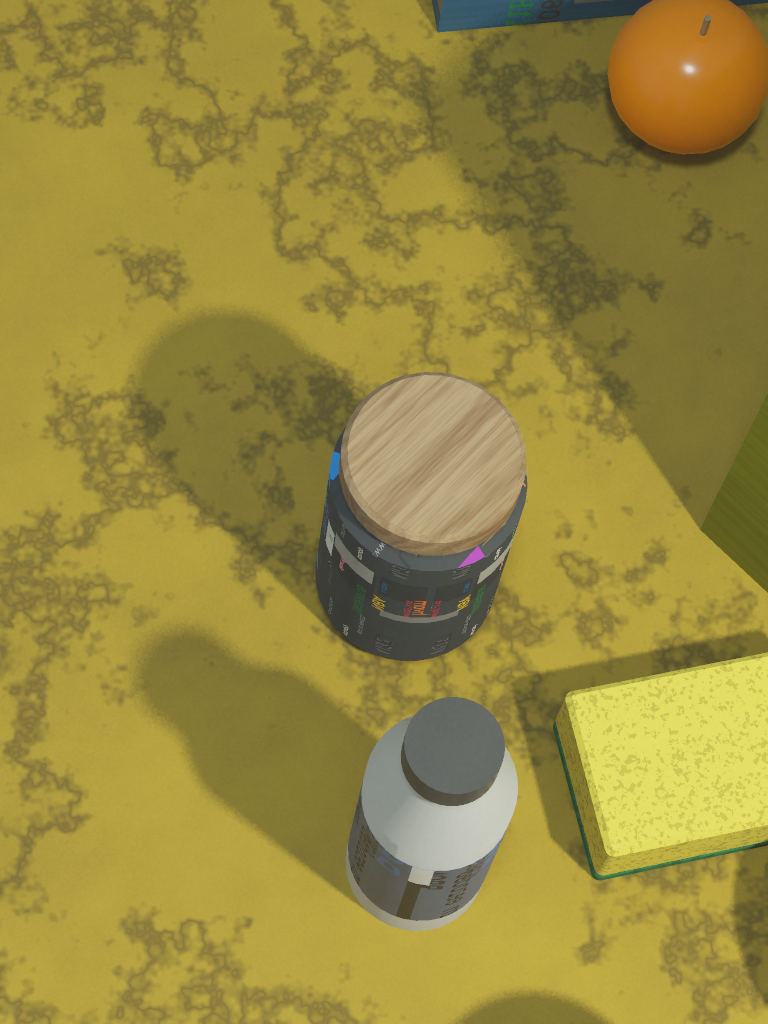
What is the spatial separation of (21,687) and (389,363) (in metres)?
0.182

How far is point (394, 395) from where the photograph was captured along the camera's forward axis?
86.4 cm

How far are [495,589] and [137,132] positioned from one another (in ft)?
0.771

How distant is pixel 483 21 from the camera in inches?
41.20

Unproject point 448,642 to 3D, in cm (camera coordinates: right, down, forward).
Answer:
(2.2, 4.5, 93.6)

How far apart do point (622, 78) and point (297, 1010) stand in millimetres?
363

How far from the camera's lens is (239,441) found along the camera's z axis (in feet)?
3.210

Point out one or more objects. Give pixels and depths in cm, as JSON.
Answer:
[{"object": "jar", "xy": [420, 515], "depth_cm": 84.9}]

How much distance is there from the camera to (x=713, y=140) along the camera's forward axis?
3.303ft

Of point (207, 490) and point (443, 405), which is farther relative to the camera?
point (207, 490)

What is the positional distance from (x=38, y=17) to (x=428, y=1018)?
41.1cm

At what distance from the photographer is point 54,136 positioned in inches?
40.15

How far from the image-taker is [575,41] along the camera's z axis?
105.3 centimetres

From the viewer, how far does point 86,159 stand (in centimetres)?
101.7

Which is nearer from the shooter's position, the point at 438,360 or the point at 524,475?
the point at 524,475

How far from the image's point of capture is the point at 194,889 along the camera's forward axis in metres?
0.915

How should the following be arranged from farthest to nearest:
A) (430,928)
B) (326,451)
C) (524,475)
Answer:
(326,451), (430,928), (524,475)

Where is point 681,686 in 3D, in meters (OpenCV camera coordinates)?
(0.101, 0.059, 0.919)
